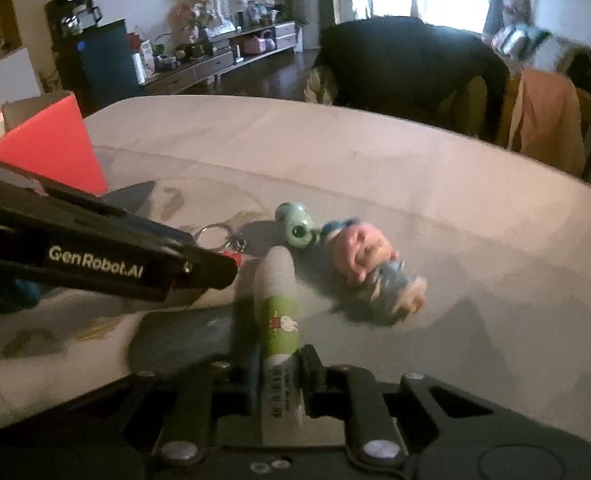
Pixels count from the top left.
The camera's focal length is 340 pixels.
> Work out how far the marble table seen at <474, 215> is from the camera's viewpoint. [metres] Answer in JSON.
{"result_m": 0.254}
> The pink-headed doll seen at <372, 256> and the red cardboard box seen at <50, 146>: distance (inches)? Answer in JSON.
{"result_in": 11.0}
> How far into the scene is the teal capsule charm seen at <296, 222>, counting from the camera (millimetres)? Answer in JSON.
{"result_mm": 212}
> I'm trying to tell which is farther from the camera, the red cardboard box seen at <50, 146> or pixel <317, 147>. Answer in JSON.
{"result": "pixel <317, 147>"}
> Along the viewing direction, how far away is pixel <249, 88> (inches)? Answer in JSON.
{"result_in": 118.6}
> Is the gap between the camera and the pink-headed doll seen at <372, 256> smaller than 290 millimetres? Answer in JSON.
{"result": true}
